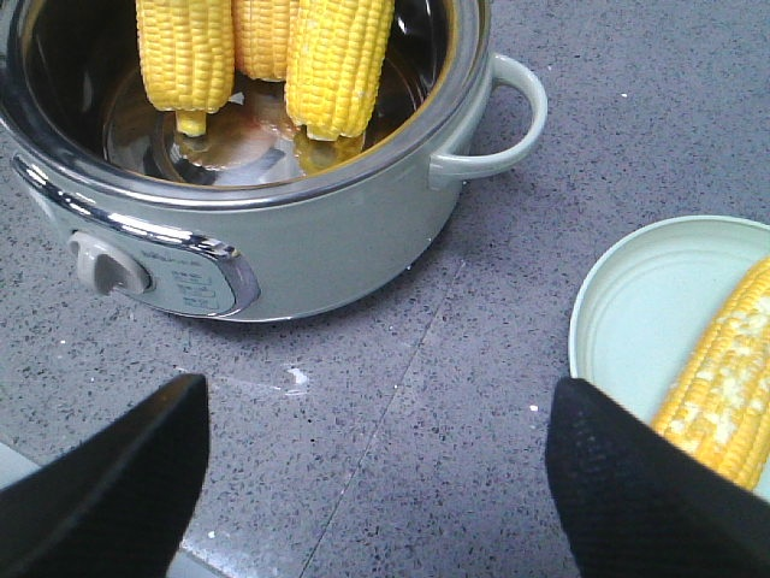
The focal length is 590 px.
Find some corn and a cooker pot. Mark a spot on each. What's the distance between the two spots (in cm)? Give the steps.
Corn: pixel (185, 35), depth ≈ 30.5 cm
Cooker pot: pixel (282, 246), depth ≈ 26.1 cm
Gap across the image ≈ 12.3 cm
Depth gap = 30.5 - 26.1 = 4.4 cm
Straight-line distance = √(gap across the image² + depth gap²) = √(12.3² + 4.4²) = 13.1 cm
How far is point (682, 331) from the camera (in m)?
0.35
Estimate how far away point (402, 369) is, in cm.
34.7
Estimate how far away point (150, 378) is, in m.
0.34
